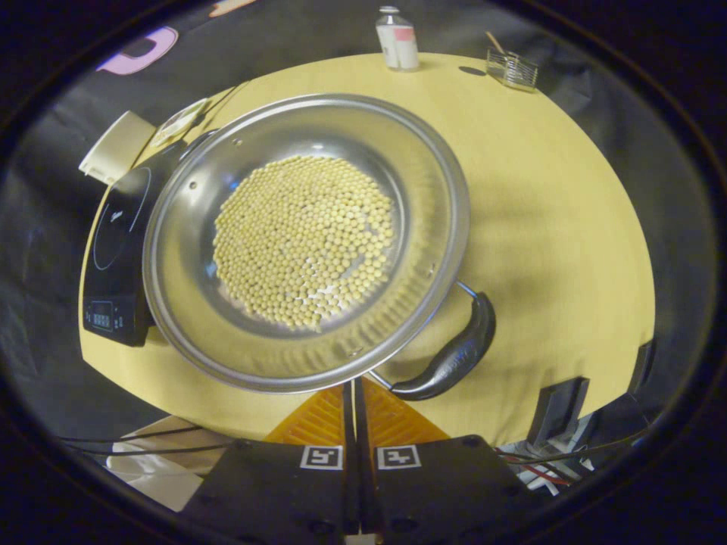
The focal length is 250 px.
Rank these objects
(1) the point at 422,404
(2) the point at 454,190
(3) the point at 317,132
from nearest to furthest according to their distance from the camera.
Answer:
(2) the point at 454,190, (1) the point at 422,404, (3) the point at 317,132

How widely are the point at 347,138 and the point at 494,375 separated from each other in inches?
10.70

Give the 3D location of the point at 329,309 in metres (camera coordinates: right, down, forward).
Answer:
(-0.027, 0.033, 0.185)

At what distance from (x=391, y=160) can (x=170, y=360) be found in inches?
13.71

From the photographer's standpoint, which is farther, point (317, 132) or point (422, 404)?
point (317, 132)

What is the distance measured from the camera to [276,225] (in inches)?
8.23

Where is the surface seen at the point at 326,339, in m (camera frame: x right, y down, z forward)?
(-0.026, 0.054, 0.165)

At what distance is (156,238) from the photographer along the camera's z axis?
16.8 centimetres

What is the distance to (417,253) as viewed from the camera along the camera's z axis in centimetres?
16.4

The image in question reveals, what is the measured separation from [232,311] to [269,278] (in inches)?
1.98

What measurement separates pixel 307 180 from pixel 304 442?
0.756 ft

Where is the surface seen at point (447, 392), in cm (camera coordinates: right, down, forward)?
(6.8, 10.8, 16.4)

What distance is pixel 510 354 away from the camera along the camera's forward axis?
6.38 inches

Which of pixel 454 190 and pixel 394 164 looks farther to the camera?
pixel 394 164

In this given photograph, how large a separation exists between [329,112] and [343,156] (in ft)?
0.179

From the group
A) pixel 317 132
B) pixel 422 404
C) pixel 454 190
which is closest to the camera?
pixel 454 190

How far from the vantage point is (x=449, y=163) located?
13.4 cm

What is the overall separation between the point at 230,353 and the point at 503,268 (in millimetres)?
230

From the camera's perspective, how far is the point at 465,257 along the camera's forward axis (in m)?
0.186

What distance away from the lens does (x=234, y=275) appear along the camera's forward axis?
0.670 feet

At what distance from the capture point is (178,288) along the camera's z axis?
0.177 metres

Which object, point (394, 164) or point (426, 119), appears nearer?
point (394, 164)

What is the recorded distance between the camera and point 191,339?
150 mm
